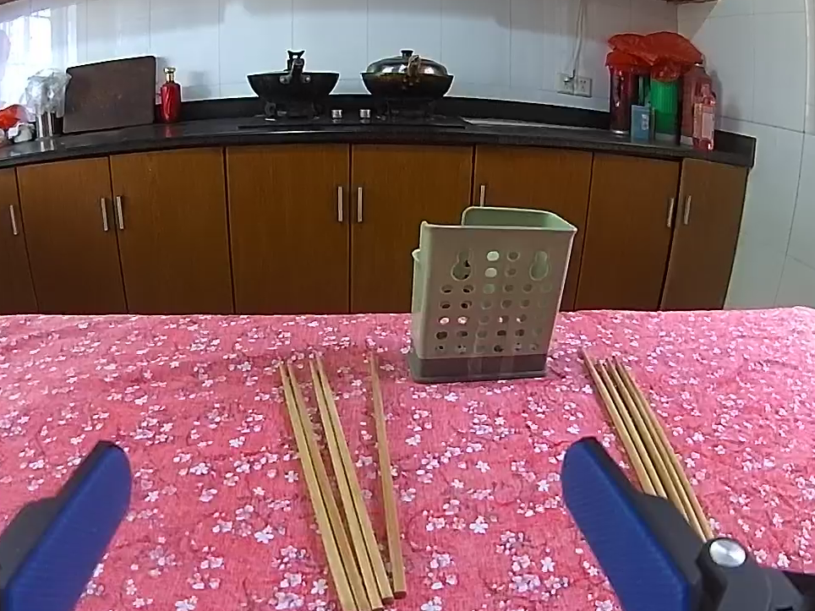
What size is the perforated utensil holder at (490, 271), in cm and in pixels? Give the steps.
True size ≈ 15.9 cm
Edges: (489, 378), (495, 207)
Size in the image = √((495 − 489)² + (378 − 207)²) = 171 px
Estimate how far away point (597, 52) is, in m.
1.949
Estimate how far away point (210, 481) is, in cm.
33.2
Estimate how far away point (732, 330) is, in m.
0.555
